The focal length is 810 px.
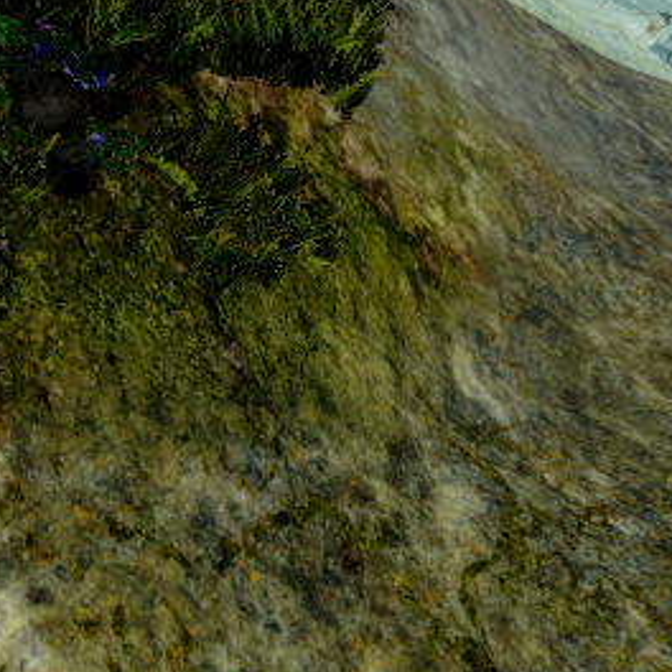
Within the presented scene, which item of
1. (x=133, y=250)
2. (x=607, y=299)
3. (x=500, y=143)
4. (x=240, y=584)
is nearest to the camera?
(x=240, y=584)

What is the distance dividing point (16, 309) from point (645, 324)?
4.79 m

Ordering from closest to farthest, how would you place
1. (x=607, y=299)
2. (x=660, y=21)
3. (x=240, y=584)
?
(x=240, y=584)
(x=607, y=299)
(x=660, y=21)

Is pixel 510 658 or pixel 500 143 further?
pixel 500 143

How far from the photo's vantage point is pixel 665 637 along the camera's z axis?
3817mm

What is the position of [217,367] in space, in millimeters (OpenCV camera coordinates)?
(-499, 118, 3313)

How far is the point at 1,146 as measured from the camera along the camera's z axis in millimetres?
2825

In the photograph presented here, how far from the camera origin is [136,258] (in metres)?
3.27

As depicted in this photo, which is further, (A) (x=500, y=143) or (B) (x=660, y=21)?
(B) (x=660, y=21)

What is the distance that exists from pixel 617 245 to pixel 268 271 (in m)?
4.16

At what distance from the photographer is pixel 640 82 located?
11.1 meters

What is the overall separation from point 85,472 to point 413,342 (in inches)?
92.0

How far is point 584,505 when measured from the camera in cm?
441

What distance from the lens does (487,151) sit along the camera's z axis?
6607mm

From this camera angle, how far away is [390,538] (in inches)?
139

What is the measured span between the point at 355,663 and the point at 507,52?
24.5ft

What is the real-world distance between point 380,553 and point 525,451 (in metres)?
1.37

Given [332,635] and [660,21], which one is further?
[660,21]

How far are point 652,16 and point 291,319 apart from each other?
1143 cm

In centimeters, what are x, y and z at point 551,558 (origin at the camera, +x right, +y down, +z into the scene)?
(85, 92, 395)

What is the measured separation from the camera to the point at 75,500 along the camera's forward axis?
255cm

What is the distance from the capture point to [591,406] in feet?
17.9

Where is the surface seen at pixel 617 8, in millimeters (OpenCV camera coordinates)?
(4133, -5082, 13230)
